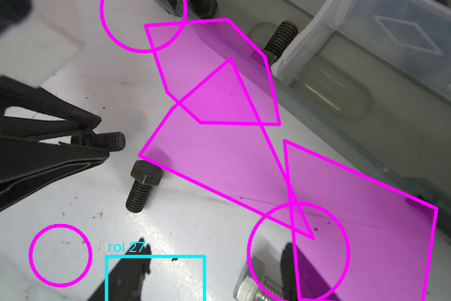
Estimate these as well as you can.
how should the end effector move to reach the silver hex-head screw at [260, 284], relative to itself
Right: 2.9 centimeters, down: 5.4 centimeters, forward: 2.2 centimeters

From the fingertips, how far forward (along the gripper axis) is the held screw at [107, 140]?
10.0 centimeters

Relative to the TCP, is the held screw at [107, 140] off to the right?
No

